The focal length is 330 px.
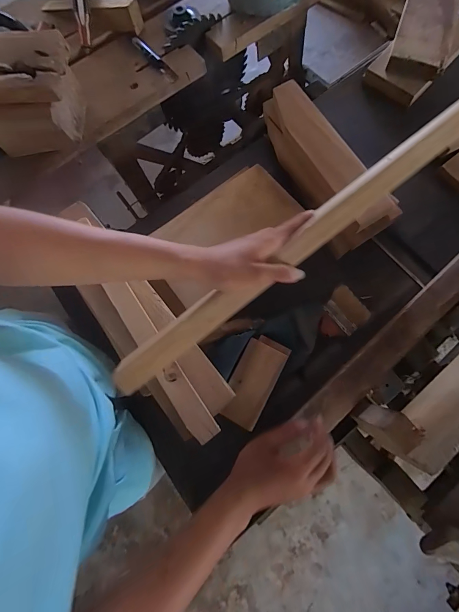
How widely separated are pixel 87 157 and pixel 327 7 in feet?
5.684

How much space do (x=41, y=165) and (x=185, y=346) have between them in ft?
1.844

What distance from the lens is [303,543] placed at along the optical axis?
1254mm

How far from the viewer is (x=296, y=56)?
2.723 ft

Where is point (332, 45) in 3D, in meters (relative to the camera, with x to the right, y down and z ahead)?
(0.649, -1.649, 1.853)

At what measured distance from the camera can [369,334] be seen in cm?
58.1

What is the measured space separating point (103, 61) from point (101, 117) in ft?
0.551

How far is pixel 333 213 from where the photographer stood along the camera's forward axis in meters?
0.378

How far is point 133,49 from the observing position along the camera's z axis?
69.9 cm

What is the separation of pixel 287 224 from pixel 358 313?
272 millimetres

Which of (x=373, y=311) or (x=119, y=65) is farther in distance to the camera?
(x=119, y=65)

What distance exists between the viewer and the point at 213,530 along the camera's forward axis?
1.303 ft

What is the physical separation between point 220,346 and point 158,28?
2.424 ft

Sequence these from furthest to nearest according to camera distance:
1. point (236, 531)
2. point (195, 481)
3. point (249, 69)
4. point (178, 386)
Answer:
point (249, 69) > point (195, 481) > point (178, 386) > point (236, 531)

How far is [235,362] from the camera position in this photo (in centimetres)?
55.7

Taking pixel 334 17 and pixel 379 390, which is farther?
pixel 334 17

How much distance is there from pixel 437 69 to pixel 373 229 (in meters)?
0.417

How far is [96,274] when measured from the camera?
369 mm

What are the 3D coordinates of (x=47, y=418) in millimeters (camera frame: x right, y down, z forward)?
(-164, 99, 326)

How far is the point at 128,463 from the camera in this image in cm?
50.2

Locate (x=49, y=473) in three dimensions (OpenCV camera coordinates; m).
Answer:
(-0.141, 0.130, 0.289)

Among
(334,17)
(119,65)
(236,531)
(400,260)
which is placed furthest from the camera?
(334,17)

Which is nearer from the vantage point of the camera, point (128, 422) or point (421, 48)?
point (128, 422)
